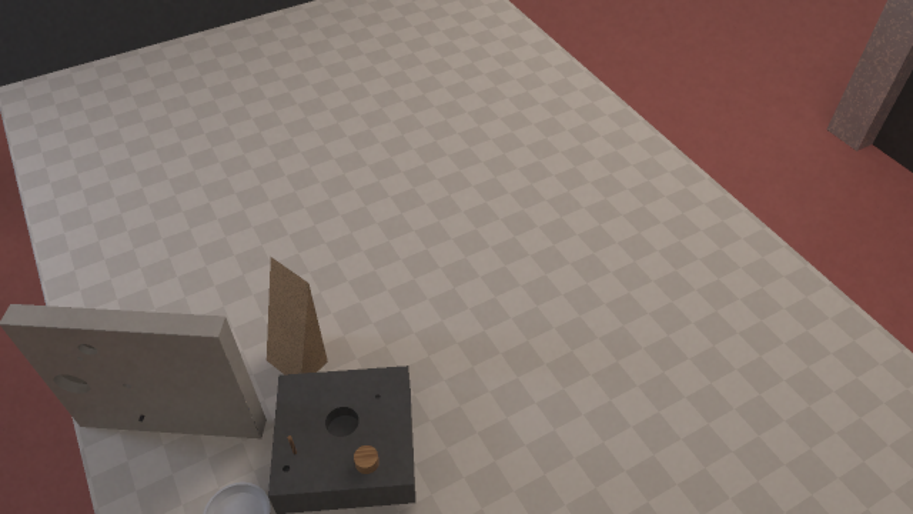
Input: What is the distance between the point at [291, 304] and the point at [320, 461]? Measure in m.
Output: 0.18 metres
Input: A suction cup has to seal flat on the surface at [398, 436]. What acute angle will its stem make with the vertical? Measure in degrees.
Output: 0 deg
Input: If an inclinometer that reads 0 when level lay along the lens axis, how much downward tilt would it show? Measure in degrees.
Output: 49 deg
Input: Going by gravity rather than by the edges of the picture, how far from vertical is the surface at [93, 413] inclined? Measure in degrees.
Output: 0 deg
